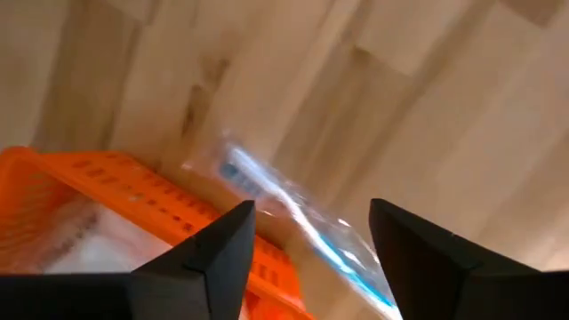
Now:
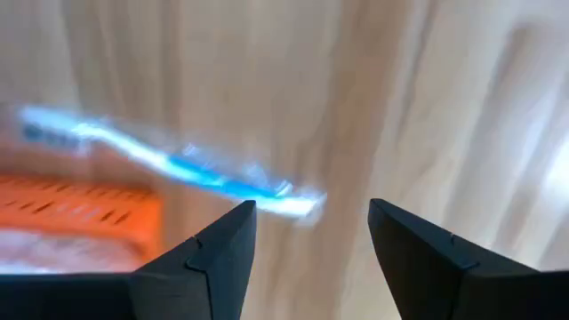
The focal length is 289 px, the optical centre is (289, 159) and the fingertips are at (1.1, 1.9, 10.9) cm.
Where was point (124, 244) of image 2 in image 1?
[282, 308]
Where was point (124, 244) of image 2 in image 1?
[282, 307]
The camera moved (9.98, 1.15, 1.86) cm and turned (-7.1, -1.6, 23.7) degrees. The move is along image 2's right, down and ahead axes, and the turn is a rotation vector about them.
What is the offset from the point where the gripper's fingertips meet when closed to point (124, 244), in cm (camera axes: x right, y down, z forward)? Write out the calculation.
In image 1: (282, 308)
Lens distortion: small
Without the rotation = (282, 308) rotated by (7.1, 1.6, -23.7) degrees = (340, 256)
Parallax in x = 340 − 124 = 216 px
Pixels from centre = 340 − 289 = 51 px
Depth = (focal length × move right − pixels from centre × move ahead) ÷ parallax = (289 × 9.98 − 51 × 1.86) ÷ 216 = (2884.22 − 94.86) ÷ 216 = 2789.36 ÷ 216 = 12.9 cm
Right of the camera ≈ -7.5 cm
Down from the camera ≈ 3.9 cm
From the fingertips = (right, down, depth) − fingertips = (-7.5, 3.9, 12.9) − (1.1, 1.9, 10.9) = (-8.6, 2.0, 2.0) cm
Between the fingers? no
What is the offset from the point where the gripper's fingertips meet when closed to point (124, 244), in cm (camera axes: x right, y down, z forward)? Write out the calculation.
In image 1: (282, 307)
Lens distortion: small
Without the rotation = (282, 307) rotated by (7.1, 1.6, -23.7) degrees = (340, 255)
Parallax in x = 340 − 124 = 216 px
Pixels from centre = 340 − 289 = 51 px
Depth = (focal length × move right − pixels from centre × move ahead) ÷ parallax = (289 × 9.98 − 51 × 1.86) ÷ 216 = (2884.22 − 94.86) ÷ 216 = 2789.36 ÷ 216 = 12.9 cm
Right of the camera = (x − centre x) × depth ÷ focal length = (124 − 289) × 12.9 ÷ 289 = -7.4 cm
Down from the camera = (y − centre y) × depth ÷ focal length = (244 − 159) × 12.9 ÷ 289 = 3.8 cm
From the fingertips = (right, down, depth) − fingertips = (-7.4, 3.8, 12.9) − (1.1, 1.9, 10.9) = (-8.5, 1.9, 2.0) cm
Between the fingers? no
